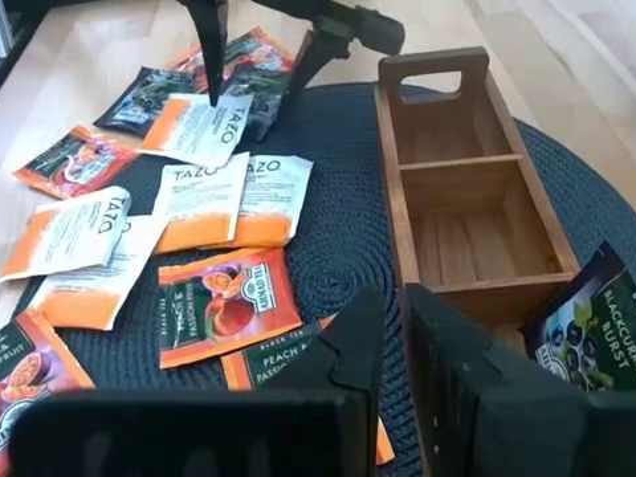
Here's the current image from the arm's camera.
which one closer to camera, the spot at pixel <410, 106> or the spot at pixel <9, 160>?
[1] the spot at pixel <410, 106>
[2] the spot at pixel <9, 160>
[1] the spot at pixel <410, 106>
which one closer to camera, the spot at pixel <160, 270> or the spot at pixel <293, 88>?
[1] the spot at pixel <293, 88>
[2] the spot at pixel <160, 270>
[2] the spot at pixel <160, 270>
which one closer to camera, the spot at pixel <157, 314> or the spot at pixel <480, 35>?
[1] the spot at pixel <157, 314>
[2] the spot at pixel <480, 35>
[1] the spot at pixel <157, 314>
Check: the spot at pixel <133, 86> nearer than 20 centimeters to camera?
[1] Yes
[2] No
[2] No
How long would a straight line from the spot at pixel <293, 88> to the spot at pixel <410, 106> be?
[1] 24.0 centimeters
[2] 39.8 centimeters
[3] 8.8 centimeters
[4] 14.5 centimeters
[3] 8.8 centimeters
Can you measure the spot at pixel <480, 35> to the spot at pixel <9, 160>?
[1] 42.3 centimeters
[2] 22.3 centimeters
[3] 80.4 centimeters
[1] 42.3 centimeters
